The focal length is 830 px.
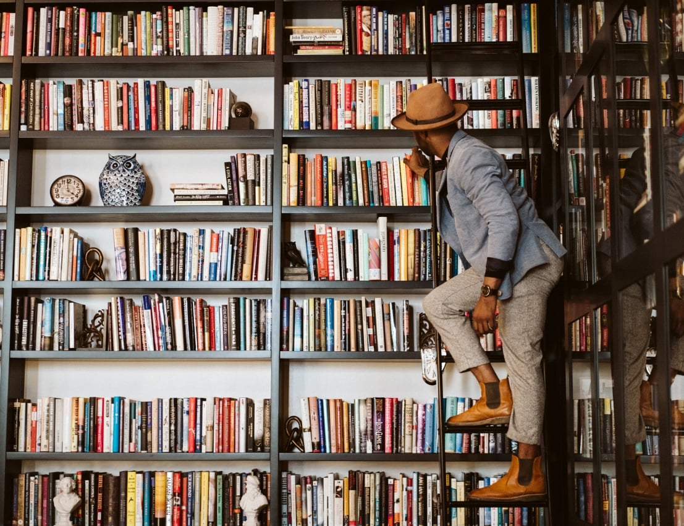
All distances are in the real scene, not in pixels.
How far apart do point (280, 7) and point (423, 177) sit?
3.31 feet

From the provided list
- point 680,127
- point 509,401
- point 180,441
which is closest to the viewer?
point 680,127

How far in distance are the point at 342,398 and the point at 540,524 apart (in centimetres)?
101

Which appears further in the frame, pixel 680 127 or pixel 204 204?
pixel 204 204

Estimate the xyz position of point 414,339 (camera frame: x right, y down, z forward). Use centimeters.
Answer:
(32, 34, 367)

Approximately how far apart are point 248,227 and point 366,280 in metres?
0.63

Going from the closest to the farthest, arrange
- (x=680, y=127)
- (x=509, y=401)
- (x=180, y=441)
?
1. (x=680, y=127)
2. (x=509, y=401)
3. (x=180, y=441)

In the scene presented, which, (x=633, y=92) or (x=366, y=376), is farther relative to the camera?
(x=366, y=376)

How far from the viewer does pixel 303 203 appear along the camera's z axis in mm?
3676

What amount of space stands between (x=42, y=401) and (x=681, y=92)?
2.90 m

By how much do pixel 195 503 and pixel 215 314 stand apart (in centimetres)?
81

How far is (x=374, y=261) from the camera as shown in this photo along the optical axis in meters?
3.64

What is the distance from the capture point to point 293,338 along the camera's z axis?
3609 millimetres

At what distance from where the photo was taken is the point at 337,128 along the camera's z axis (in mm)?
3730

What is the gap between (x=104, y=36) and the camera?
3797mm

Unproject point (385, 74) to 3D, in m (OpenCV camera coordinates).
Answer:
(0.21, -0.89, 3.91)

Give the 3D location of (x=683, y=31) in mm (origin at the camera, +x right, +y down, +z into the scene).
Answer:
(724, -490, 1760)

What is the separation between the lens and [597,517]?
2689mm

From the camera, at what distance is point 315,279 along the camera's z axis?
12.0 ft

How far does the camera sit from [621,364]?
2383 millimetres

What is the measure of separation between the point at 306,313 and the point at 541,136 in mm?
1281

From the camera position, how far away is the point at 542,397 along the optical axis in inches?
108

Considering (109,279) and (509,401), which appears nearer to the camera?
(509,401)
